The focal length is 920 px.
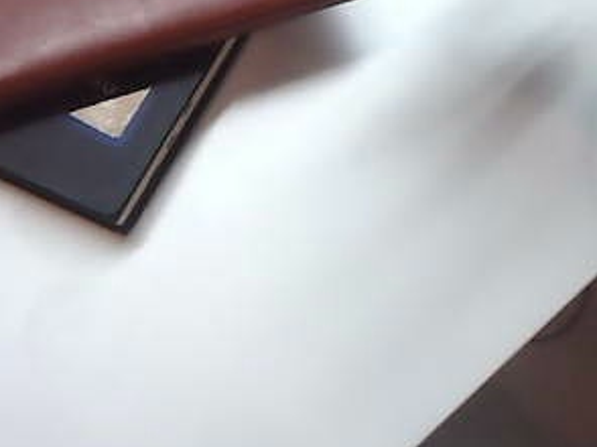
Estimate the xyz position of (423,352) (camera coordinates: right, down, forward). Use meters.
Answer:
(0.060, 0.063, 0.445)

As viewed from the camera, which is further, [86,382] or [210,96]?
[210,96]

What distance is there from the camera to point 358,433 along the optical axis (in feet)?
1.423

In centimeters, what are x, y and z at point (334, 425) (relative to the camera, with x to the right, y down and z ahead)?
(1.7, 9.4, 43.5)

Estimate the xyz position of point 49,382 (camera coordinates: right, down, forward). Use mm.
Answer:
(-112, 72, 443)

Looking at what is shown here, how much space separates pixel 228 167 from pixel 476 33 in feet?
0.511

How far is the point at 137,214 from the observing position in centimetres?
46.4

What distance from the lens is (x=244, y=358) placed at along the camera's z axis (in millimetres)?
446

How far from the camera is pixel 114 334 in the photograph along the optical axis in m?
0.450

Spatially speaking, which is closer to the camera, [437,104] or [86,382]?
[86,382]

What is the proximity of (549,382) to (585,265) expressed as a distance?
0.759m

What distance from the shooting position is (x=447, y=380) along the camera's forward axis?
440mm

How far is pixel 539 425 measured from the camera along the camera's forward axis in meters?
1.156

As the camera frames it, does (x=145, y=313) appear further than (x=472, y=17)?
No

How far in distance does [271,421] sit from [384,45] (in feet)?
0.680

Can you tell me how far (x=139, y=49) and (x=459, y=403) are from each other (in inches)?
8.99

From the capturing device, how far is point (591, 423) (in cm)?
115.5

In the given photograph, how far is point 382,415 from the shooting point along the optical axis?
0.436 m

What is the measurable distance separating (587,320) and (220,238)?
2.811 feet

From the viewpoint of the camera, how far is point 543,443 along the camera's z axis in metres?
1.149

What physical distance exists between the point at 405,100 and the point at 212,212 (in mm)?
117
